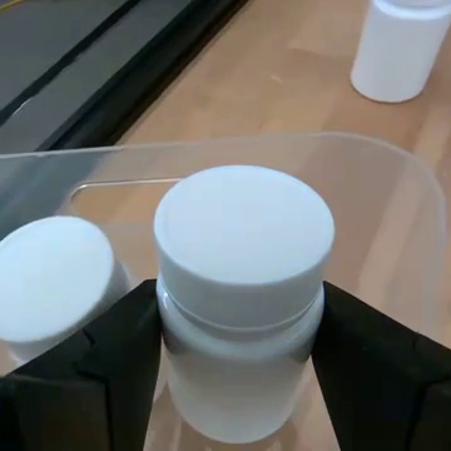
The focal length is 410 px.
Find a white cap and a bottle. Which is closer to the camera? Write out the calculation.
White cap: at (244, 224), depth ~ 7.9 cm
Bottle: at (405, 26), depth ~ 19.1 cm
Depths: 7.9 < 19.1
Closer to the camera: white cap
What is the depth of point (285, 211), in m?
0.080
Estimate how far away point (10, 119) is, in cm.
155.0
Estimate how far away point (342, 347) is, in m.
0.081
